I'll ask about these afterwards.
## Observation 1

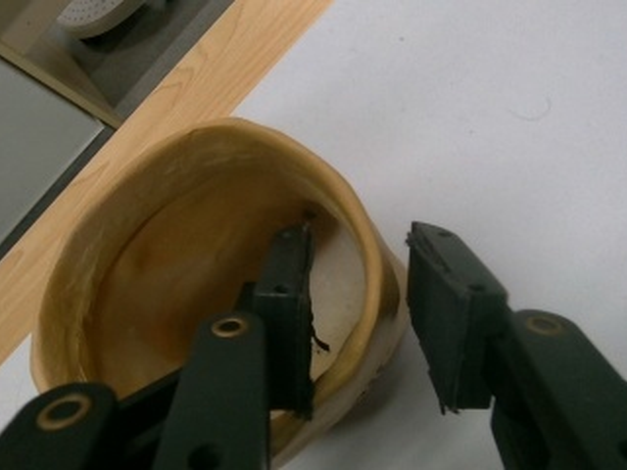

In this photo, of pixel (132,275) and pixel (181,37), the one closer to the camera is pixel (132,275).
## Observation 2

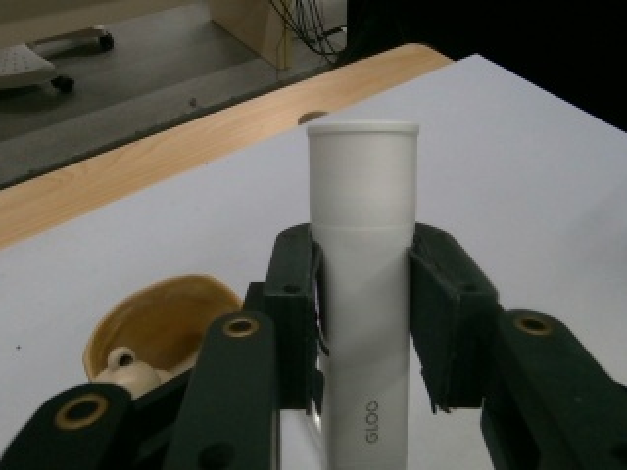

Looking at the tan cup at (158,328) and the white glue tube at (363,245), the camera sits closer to the white glue tube.
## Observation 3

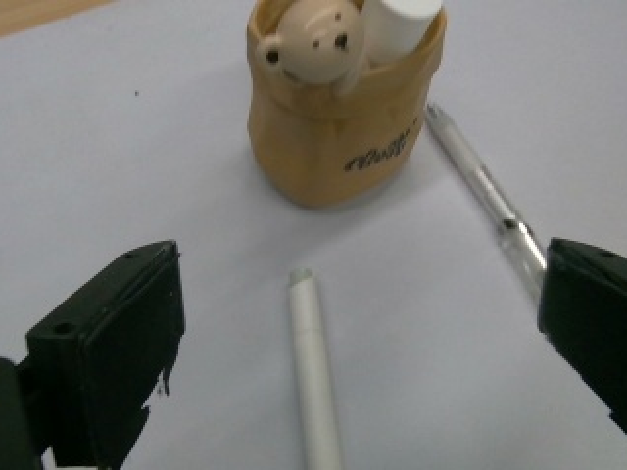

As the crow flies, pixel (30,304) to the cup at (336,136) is 15.3 cm.
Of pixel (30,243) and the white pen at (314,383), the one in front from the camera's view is the white pen at (314,383).
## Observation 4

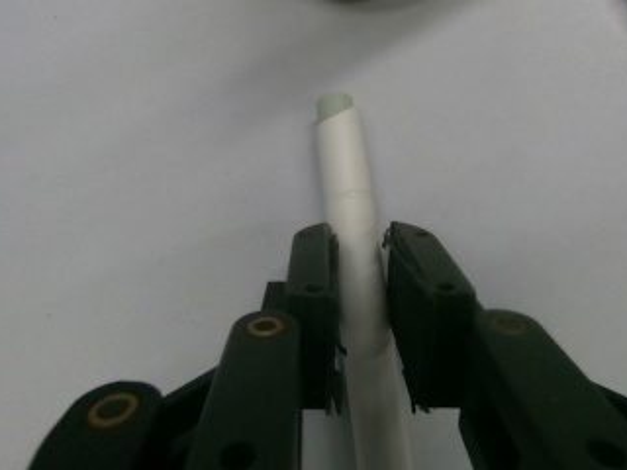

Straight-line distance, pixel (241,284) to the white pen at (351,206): 3.9 cm.
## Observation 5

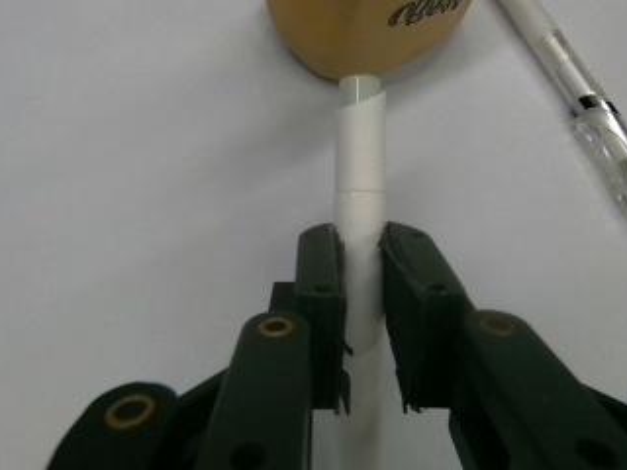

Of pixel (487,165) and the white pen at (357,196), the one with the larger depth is pixel (487,165).
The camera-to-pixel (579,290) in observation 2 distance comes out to 32.3 cm.
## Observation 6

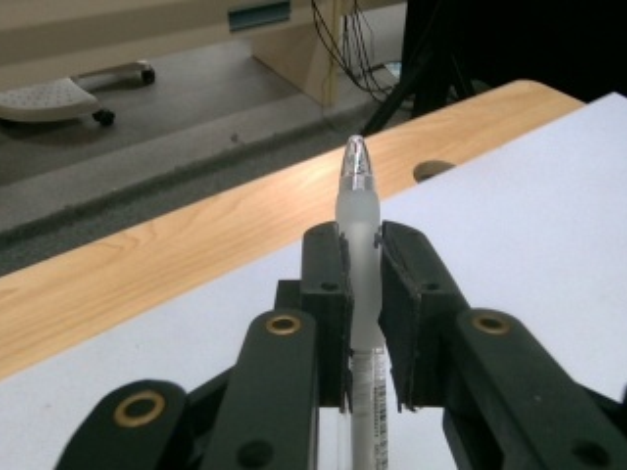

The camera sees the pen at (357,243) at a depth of 9.5 cm.
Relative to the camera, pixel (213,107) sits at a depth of 167.0 cm.
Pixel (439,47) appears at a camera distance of 128.9 cm.
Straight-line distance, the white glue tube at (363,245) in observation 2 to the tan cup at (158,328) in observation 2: 18.0 cm.
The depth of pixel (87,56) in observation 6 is 110.8 cm.
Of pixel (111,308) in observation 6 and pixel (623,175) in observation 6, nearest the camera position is pixel (111,308) in observation 6.
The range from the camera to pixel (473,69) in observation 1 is 16.5 cm.
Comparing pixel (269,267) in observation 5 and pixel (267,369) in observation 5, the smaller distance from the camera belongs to pixel (267,369) in observation 5.
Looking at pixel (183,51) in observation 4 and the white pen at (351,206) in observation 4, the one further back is pixel (183,51) in observation 4.
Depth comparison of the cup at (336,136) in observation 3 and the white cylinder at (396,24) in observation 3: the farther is the cup.
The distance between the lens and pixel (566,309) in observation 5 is 14.3 cm.
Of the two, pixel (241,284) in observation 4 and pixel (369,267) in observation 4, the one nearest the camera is pixel (369,267) in observation 4.
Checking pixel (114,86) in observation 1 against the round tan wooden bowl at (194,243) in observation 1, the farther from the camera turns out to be pixel (114,86) in observation 1.
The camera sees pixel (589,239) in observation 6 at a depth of 30.1 cm.
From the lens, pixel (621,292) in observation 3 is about 7.1 cm away.
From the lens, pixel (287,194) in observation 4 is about 11.8 cm away.
